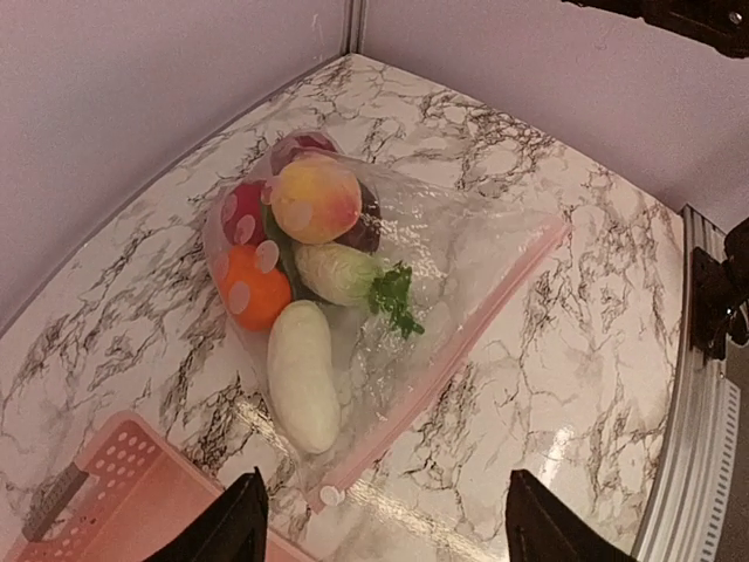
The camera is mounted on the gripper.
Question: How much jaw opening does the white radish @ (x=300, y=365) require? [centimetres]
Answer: 4.8

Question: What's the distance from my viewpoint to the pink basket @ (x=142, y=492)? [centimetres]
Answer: 26.9

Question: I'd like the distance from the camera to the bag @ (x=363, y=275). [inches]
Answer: 12.7

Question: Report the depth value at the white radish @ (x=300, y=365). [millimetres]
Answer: 285

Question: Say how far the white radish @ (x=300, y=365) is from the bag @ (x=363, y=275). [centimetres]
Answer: 9.0

